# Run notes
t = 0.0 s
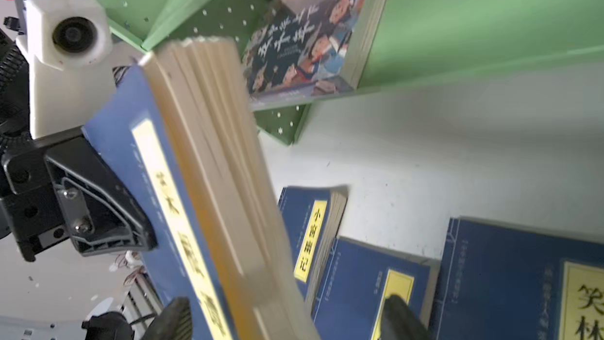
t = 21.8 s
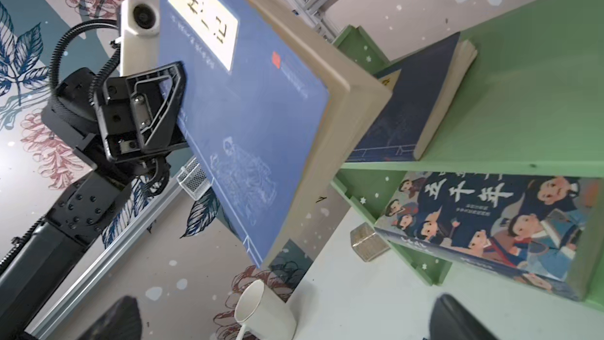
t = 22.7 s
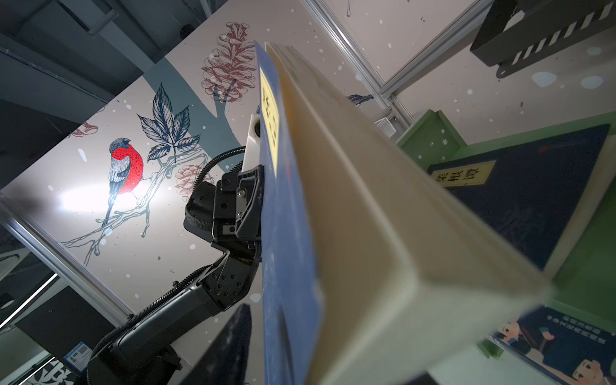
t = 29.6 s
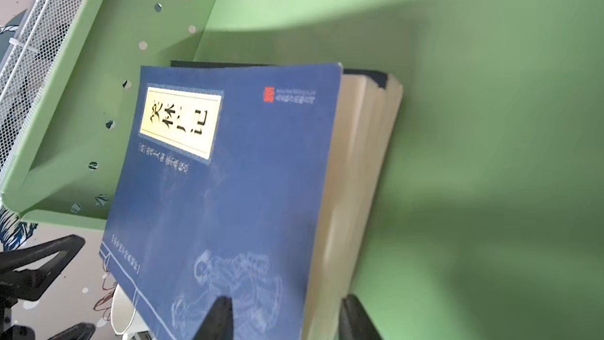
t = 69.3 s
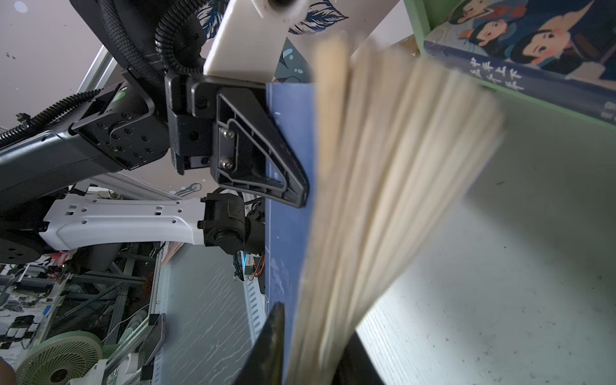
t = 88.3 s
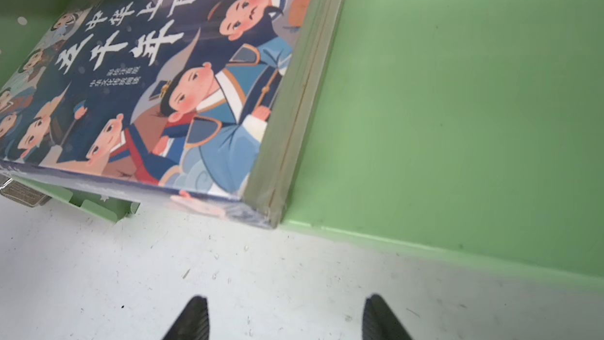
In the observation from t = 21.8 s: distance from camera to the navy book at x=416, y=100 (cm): 31.6
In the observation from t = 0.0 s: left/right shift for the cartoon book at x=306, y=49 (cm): right: 2.6
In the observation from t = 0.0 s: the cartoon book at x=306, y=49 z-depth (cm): 35.1
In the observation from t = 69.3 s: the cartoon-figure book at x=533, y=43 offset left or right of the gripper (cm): right: 15.7
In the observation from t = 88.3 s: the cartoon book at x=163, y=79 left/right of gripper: left
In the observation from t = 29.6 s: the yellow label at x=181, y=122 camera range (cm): 18.1
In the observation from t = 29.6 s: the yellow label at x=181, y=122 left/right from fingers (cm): left: 5.5
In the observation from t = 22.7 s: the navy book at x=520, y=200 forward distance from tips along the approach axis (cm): 9.7
